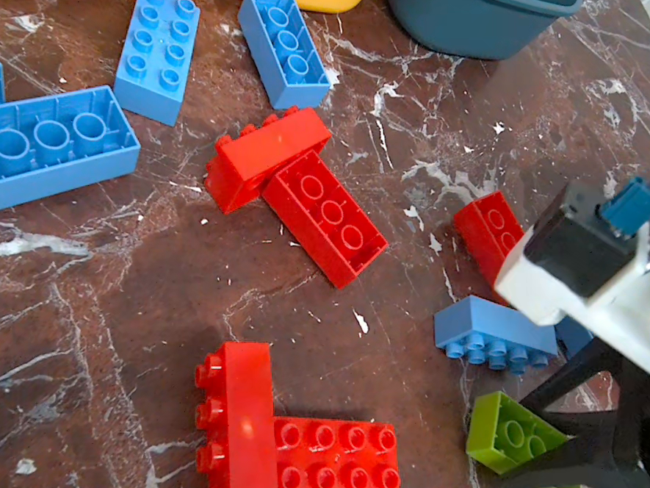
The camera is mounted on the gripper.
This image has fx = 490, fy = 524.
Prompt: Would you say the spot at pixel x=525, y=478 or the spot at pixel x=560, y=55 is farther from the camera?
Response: Looking at the spot at pixel x=525, y=478 and the spot at pixel x=560, y=55, the one further back is the spot at pixel x=560, y=55.

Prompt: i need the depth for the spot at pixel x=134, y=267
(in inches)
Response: The spot at pixel x=134, y=267 is at a depth of 8.7 inches.

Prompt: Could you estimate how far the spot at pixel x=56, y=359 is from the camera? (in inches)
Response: The spot at pixel x=56, y=359 appears at a camera distance of 7.5 inches.

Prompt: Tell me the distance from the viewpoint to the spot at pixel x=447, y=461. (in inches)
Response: In camera coordinates, the spot at pixel x=447, y=461 has a depth of 10.2 inches.

